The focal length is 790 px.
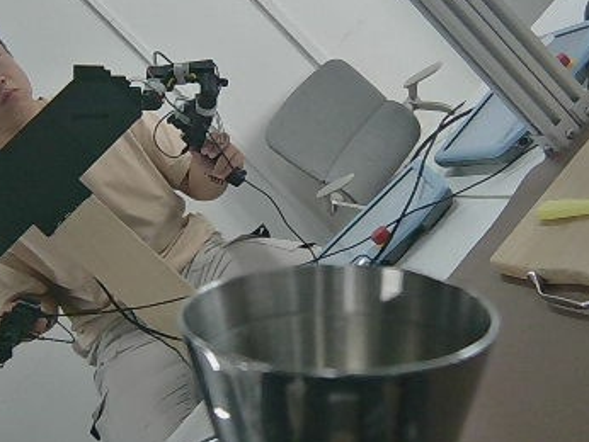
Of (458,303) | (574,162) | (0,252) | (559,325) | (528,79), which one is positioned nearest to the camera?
(458,303)

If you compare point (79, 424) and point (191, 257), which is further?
point (79, 424)

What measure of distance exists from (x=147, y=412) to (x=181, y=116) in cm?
58.7

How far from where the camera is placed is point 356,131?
8.637 feet

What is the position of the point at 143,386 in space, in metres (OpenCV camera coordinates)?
(-0.299, 0.328, 1.587)

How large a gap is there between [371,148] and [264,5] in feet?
2.047

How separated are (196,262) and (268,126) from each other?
91.1 centimetres

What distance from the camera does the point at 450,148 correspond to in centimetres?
130.0

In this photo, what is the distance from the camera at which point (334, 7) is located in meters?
2.768

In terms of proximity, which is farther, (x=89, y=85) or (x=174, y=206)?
(x=174, y=206)

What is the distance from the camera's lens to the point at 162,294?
1.304 meters

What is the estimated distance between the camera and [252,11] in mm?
2677

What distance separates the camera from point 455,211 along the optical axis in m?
1.173

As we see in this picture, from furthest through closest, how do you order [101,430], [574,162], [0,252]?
1. [101,430]
2. [0,252]
3. [574,162]

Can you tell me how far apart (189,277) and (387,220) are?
0.604 metres

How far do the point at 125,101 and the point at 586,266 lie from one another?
2.873ft

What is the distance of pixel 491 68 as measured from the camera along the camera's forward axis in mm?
759

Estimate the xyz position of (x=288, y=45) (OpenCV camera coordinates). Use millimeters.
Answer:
(-21, -612, 2717)

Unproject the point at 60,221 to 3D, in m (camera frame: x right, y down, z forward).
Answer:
(-0.373, 0.001, 1.255)

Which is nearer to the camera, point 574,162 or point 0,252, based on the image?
point 574,162

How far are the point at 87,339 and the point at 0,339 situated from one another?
34.2 centimetres

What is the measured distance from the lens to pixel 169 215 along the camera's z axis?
70.33 inches

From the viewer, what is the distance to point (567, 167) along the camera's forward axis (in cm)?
71.7
